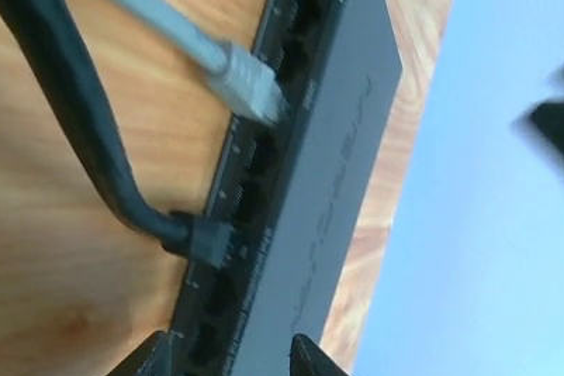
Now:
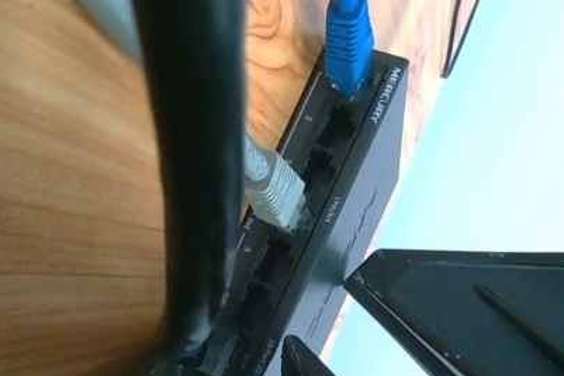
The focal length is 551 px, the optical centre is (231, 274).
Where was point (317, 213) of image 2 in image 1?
[295, 102]
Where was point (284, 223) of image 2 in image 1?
[260, 113]
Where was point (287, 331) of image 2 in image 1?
[284, 220]
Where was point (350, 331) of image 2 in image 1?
[402, 247]
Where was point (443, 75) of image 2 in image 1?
out of view
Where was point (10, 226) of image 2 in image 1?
out of view
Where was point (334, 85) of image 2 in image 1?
out of view
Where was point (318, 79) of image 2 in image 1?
out of view
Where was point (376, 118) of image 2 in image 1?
out of view
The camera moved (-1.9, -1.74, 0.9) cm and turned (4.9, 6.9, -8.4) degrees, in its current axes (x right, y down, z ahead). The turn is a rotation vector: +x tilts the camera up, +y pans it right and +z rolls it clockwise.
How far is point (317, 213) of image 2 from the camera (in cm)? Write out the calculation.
Match in image 1: (295, 102)
Lens distortion: small
Corrected for the turn = (295, 102) rotated by (-4.9, -6.9, 8.4) degrees = (248, 160)
Parallax in x = 248 - 317 = -69 px
Pixels from centre = 248 - 231 = 17 px
Depth = (focal length * move right - pixels from centre * move ahead) / parallax = (551 * (-1.9) - 17 * 0.9) / (-69) = (-1046.9 - 15.3) / (-69) = -1062.2 / (-69) = 15.4 cm
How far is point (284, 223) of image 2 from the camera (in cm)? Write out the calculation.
Match in image 1: (260, 113)
Lens distortion: small
Corrected for the turn = (260, 113) rotated by (-4.9, -6.9, 8.4) degrees = (213, 164)
Parallax in x = 213 - 284 = -71 px
Pixels from centre = 213 - 231 = -18 px
Depth = (focal length * move right - pixels from centre * move ahead) / parallax = (551 * (-1.9) - (-18) * 0.9) / (-71) = (-1046.9 - (-16.2)) / (-71) = -1030.7 / (-71) = 14.5 cm
